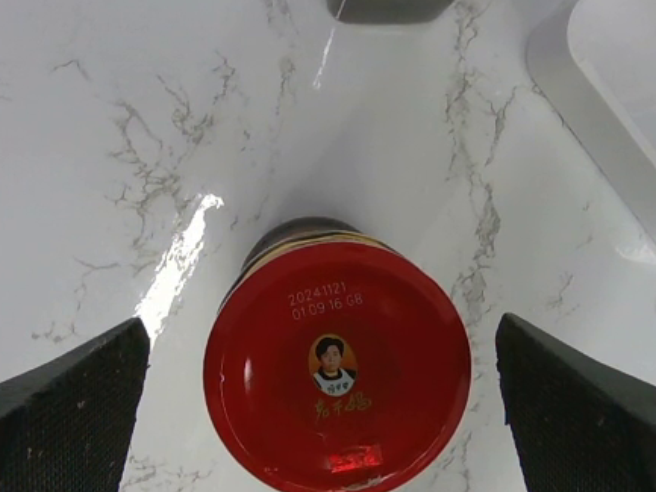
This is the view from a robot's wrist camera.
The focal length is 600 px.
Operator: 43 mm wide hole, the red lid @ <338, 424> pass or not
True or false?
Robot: false
